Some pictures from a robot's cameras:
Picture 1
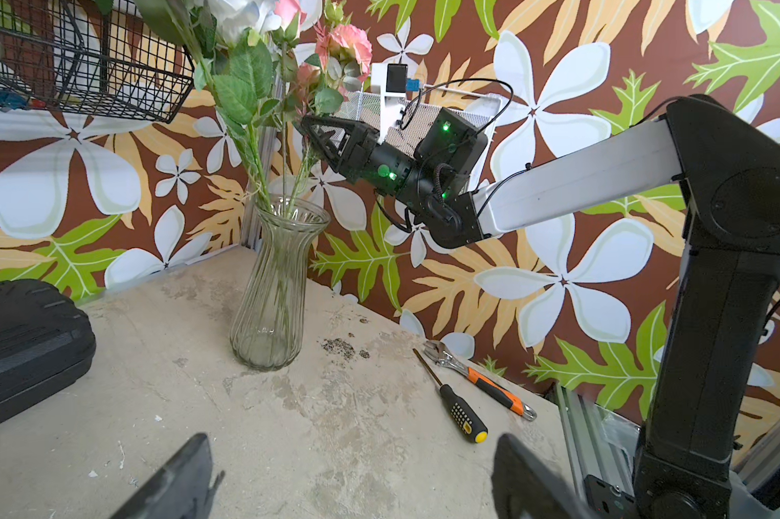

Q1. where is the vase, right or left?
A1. left

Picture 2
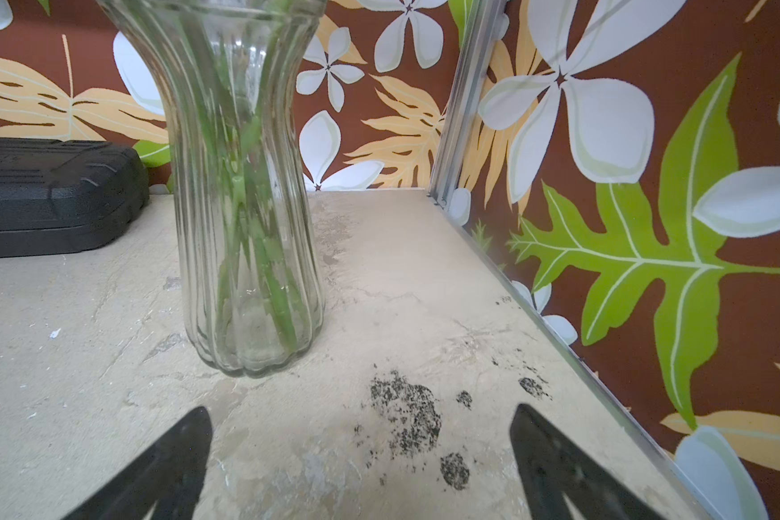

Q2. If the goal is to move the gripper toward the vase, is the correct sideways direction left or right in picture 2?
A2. left

